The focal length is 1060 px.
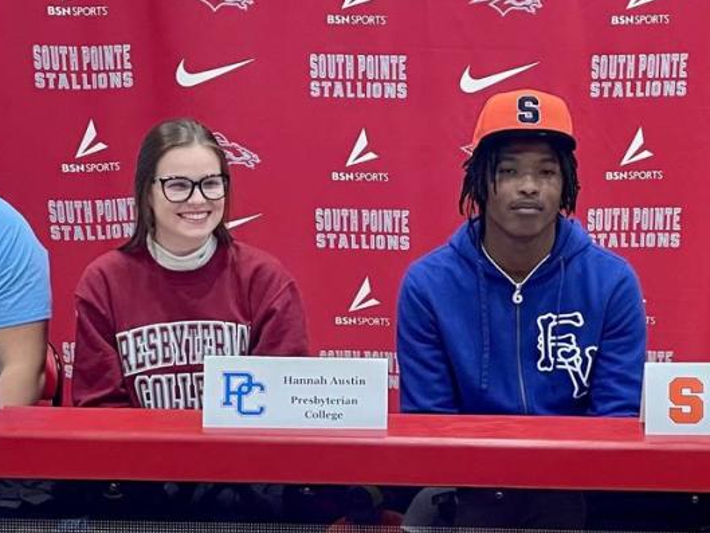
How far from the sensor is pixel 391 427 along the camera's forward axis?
1049 mm

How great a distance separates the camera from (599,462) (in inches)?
38.9

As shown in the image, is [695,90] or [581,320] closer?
[581,320]

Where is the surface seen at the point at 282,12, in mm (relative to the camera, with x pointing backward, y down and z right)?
(-3388, -809, -231)

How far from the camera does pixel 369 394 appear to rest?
1053 mm

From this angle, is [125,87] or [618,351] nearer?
[618,351]

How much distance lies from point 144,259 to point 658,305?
2.05 m

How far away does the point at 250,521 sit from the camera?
3.36 feet

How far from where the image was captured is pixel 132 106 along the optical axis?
3.47 meters

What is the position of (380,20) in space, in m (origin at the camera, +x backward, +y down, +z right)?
(-3.37, -0.78, 0.08)

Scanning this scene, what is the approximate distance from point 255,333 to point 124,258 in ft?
0.99

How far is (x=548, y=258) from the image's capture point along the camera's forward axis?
6.77 feet

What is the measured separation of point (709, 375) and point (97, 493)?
612 mm

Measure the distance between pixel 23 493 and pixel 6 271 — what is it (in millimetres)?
1074

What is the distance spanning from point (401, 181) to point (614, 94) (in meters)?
0.74

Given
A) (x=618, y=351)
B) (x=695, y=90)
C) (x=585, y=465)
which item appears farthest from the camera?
(x=695, y=90)

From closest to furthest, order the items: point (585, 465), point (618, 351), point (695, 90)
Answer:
point (585, 465), point (618, 351), point (695, 90)

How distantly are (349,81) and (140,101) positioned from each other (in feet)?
2.26

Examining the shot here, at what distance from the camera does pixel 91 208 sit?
356 centimetres

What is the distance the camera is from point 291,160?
138 inches

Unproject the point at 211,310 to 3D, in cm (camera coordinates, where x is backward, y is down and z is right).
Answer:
(-210, 9, -28)

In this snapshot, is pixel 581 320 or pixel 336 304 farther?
pixel 336 304

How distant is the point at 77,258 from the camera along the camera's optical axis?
3.58m
